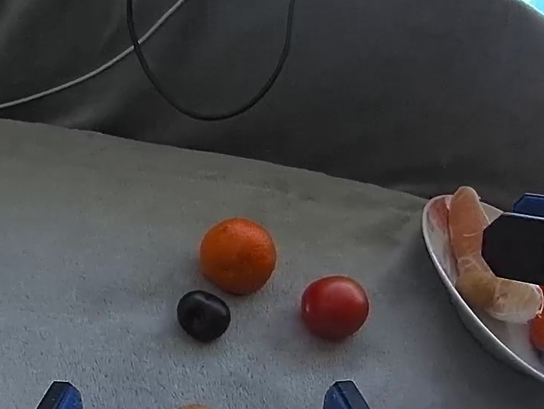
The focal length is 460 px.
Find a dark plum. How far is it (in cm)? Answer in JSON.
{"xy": [203, 315], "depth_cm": 19.5}
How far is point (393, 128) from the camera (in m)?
0.338
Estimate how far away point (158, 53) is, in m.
0.290
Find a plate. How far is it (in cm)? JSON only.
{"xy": [476, 322], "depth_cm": 20.3}
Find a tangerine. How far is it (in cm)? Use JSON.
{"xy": [237, 255], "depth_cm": 21.2}
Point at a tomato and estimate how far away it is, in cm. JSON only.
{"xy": [335, 306], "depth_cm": 20.7}
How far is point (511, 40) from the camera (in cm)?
27.9
